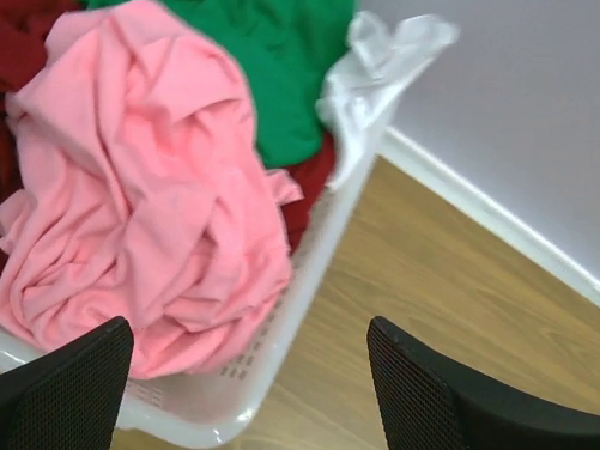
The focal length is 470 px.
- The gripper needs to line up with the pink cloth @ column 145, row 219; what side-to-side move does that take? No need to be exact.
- Left by 2 inches.
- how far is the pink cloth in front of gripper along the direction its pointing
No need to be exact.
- 4 inches.
